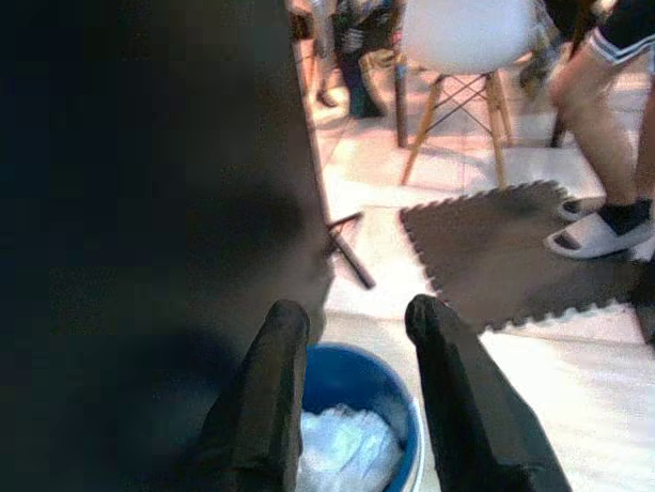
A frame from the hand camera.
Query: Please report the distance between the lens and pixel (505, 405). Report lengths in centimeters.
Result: 6.9
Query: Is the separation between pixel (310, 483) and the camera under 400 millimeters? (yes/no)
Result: no
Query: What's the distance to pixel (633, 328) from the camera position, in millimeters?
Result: 975
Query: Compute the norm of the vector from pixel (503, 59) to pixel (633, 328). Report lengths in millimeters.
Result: 778
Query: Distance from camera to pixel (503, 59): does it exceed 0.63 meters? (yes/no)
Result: yes
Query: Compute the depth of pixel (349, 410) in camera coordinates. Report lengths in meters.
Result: 0.790
